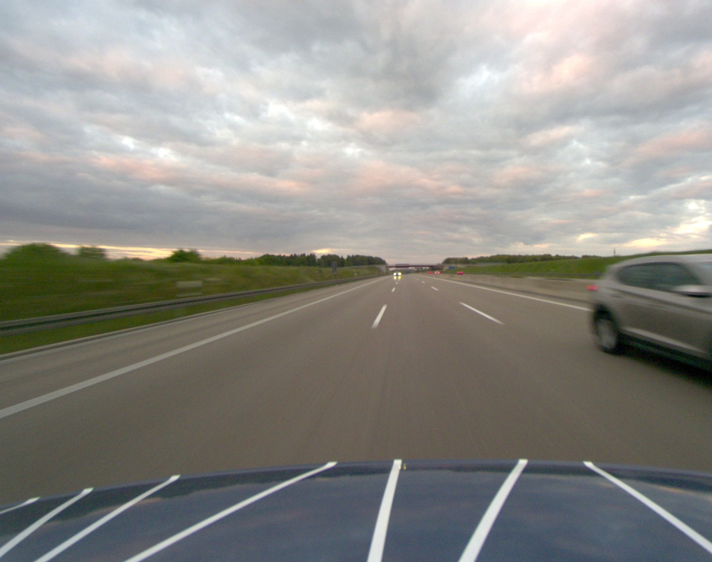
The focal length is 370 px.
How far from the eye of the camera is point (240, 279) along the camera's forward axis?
27.8 meters

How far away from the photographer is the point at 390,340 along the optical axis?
8.82m

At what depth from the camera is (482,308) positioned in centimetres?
1442

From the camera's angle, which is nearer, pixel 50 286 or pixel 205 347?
pixel 205 347

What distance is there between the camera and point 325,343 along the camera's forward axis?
8915 millimetres

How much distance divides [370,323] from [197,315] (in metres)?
8.04

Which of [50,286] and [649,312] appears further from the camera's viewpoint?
[50,286]

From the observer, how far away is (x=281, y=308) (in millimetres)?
18631

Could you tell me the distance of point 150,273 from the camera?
19850 mm

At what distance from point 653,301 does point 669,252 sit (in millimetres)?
49218

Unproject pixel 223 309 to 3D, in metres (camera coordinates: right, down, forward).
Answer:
(-6.16, 1.33, 18.53)

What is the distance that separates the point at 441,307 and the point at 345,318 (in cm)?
474

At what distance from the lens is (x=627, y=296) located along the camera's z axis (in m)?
6.39

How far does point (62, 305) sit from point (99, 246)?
221 ft

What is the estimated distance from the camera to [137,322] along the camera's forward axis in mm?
13039

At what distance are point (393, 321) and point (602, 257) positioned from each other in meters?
60.4

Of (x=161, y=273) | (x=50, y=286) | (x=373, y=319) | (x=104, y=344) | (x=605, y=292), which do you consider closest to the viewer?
(x=605, y=292)

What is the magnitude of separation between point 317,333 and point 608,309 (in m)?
7.07

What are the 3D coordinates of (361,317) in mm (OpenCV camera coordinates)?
(290, 1323, 13688)

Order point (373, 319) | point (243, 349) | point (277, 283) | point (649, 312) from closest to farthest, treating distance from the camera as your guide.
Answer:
1. point (649, 312)
2. point (243, 349)
3. point (373, 319)
4. point (277, 283)

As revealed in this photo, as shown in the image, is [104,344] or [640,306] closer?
[640,306]

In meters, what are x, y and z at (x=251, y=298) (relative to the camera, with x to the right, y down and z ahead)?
(-5.61, 0.95, 21.38)

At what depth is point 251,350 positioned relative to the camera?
8.63 metres
